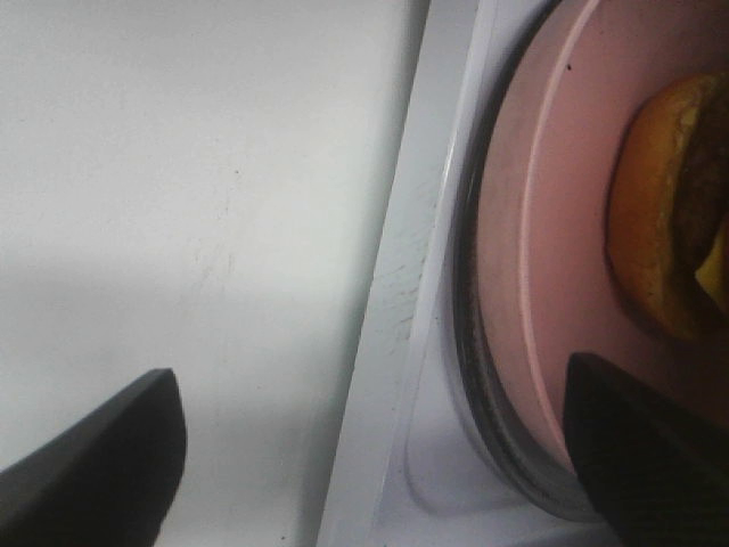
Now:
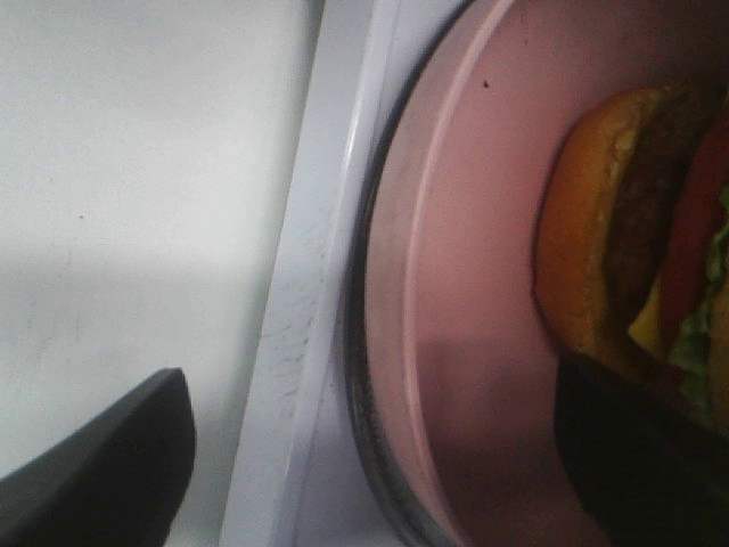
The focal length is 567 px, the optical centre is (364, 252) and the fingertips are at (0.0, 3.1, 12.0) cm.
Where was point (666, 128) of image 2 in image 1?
[725, 105]
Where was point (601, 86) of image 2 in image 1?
[663, 74]
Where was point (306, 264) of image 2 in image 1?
[418, 215]
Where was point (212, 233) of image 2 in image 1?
[331, 193]
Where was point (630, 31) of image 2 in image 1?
[687, 28]
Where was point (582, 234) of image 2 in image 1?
[652, 194]
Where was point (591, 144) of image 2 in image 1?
[659, 119]
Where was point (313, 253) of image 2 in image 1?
[425, 205]
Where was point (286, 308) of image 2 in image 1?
[398, 252]
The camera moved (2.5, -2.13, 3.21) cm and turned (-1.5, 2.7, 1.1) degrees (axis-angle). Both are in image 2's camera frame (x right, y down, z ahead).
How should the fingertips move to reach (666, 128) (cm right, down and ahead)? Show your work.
In image 1: (725, 105)
Lens distortion: small
With the camera's turn undone = (725, 105) rotated by (1.5, -2.7, -1.1) degrees = (688, 87)
Disparity in y = 87 - 128 = -41 px
Pixels from centre = 87 - 252 = -165 px
Depth = (focal length × move down - pixels from centre × move ahead) / disparity = (567 × (-2.13) - (-165) × 3.21) / (-41) = (-1207.71 - (-529.65)) / (-41) = -678.06 / (-41) = 16.5 cm
Right of the camera = (x - centre x) × depth / focal length = (666 - 364) × 16.5 / 567 = 8.8 cm
Down from the camera = (y - centre y) × depth / focal length = (128 - 252) × 16.5 / 567 = -3.6 cm
From the fingertips = (right, down, depth) - fingertips = (8.8, -3.6, 16.5) - (0.0, 3.1, 12.0) = (8.8, -6.7, 4.5) cm
Between the fingers? no
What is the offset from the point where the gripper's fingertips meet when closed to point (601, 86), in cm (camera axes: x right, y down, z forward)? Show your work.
In image 1: (663, 74)
Lens distortion: small
With the camera's turn undone = (663, 74) rotated by (1.5, -2.7, -1.1) degrees = (629, 57)
Disparity in y = 57 - 86 = -29 px
Pixels from centre = 57 - 252 = -195 px
Depth = (focal length × move down - pixels from centre × move ahead) / disparity = (567 × (-2.13) - (-195) × 3.21) / (-29) = (-1207.71 - (-625.95)) / (-29) = -581.76 / (-29) = 20.1 cm
Right of the camera = (x - centre x) × depth / focal length = (601 - 364) × 20.1 / 567 = 8.4 cm
Down from the camera = (y - centre y) × depth / focal length = (86 - 252) × 20.1 / 567 = -5.9 cm
From the fingertips = (right, down, depth) - fingertips = (8.4, -5.9, 20.1) - (0.0, 3.1, 12.0) = (8.4, -9.0, 8.1) cm
Between the fingers? no
